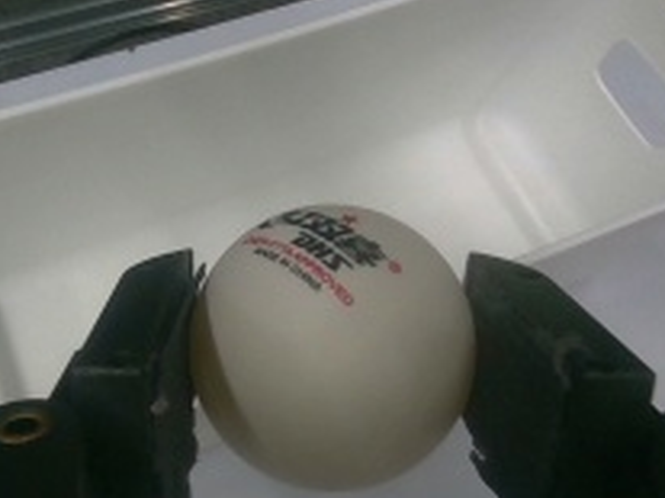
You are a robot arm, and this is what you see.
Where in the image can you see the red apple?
not in frame
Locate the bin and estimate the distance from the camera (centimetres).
(62, 178), 22 cm
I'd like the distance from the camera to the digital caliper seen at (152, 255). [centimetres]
digital caliper not found
